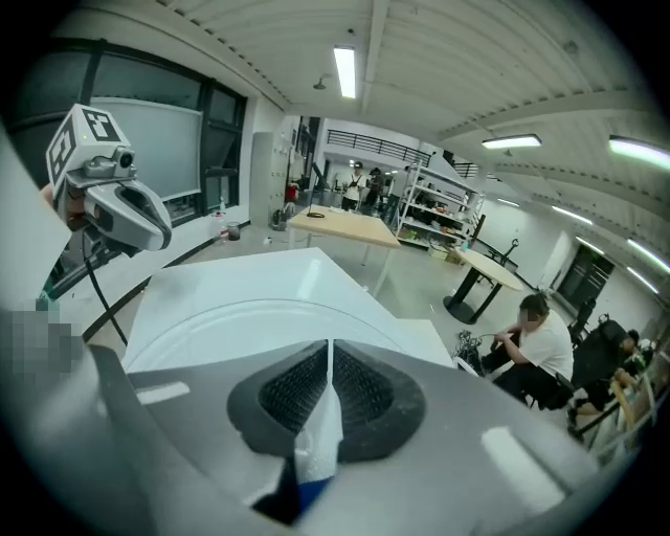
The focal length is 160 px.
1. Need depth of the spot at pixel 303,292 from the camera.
20 cm
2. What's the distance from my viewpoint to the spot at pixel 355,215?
191 cm
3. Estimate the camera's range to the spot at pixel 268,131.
257 cm
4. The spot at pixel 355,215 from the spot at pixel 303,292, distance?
185 cm
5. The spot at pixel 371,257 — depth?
269 cm
